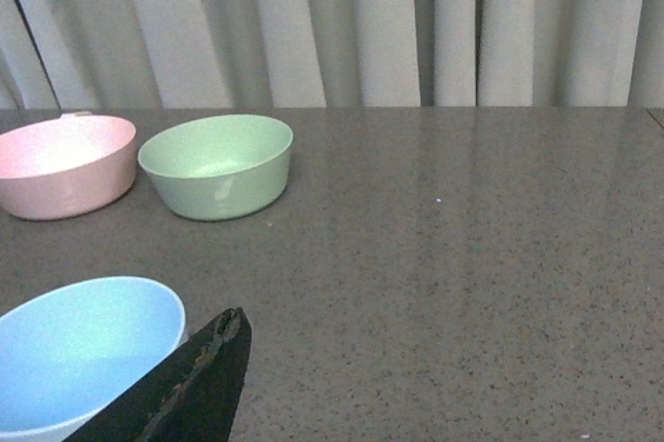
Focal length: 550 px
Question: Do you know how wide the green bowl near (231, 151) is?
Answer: 10.1 centimeters.

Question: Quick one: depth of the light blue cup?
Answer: 23.8 centimeters.

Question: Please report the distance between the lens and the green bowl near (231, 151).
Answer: 49.1 centimeters.

